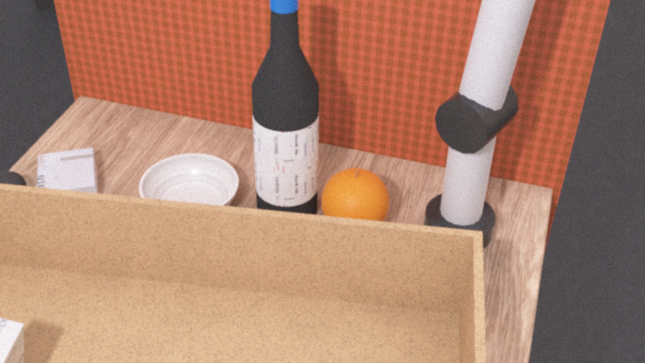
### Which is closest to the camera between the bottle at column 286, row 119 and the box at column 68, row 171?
bottle

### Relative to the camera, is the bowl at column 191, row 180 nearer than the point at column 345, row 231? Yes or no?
No

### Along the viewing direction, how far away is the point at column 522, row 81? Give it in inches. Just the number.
39.6

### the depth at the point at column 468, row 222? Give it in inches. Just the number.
38.6

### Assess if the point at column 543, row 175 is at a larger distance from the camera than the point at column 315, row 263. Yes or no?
Yes

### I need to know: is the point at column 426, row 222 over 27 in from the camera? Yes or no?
Yes

